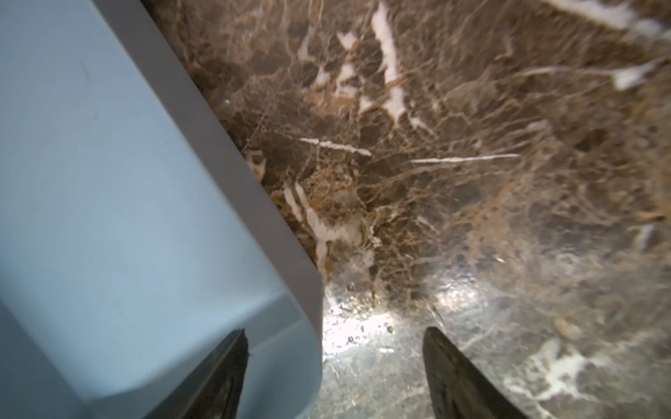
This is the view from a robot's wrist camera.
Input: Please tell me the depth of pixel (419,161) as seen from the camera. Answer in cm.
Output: 9.6 cm
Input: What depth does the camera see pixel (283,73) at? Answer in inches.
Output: 3.8 in
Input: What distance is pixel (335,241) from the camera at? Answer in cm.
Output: 10.6 cm
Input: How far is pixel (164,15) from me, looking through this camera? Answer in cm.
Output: 9.9 cm
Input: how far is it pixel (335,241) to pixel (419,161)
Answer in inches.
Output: 1.9 in
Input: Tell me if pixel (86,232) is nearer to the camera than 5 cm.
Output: nope
